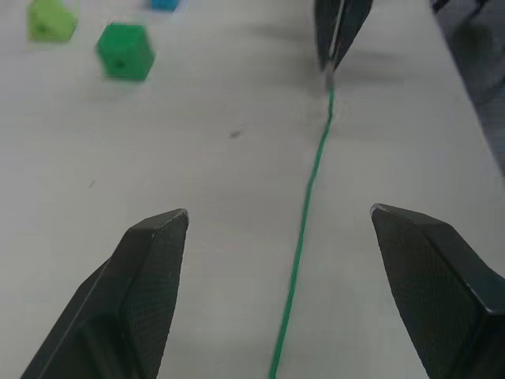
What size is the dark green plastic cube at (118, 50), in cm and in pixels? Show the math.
Physical size ≈ 4.3 cm
Edge pixels: (97, 48), (154, 54)
Apparent size = √((154 − 97)² + (54 − 48)²) = 57 px
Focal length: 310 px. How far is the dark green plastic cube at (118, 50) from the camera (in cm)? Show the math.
Distance from the camera = focal length × physical size ÷ apparent size = 310 × 4.3 ÷ 57 = 23.4 cm
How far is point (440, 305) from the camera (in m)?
0.066
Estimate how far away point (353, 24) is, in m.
0.182
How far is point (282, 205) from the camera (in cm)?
18.0
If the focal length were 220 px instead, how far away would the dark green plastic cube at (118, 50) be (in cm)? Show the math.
Distance from the camera = focal length × physical size ÷ apparent size = 220 × 4.3 ÷ 57 = 16.6 cm
